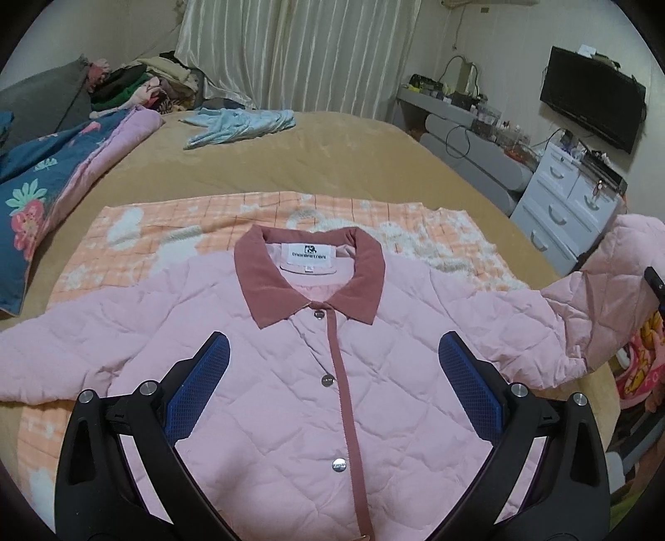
Input: i need the depth for the orange checked blanket at <166, 232>
No need to be exact.
Output: approximately 42 cm
Input: Please determine how far apart the surface at <271, 426> and the light blue garment at <241, 124> are. No need to be exact.
Output: approximately 98 cm
Input: Along the viewing direction, how far away is the light blue garment at <241, 124>? No need to be exact.
Output: approximately 84 cm
Input: Depth to the tan bed cover at <290, 158>, please. No need to be exact.
Output: approximately 74 cm
Input: Which is closest to the camera between the pink quilted jacket at <290, 374> and the surface at <504, 107>?
Output: the pink quilted jacket at <290, 374>
Input: quick check: the surface at <276, 123> or the surface at <136, 298> closer to cam?
Output: the surface at <136, 298>
Input: the surface at <480, 283> further than 90 cm from cam
Output: nope
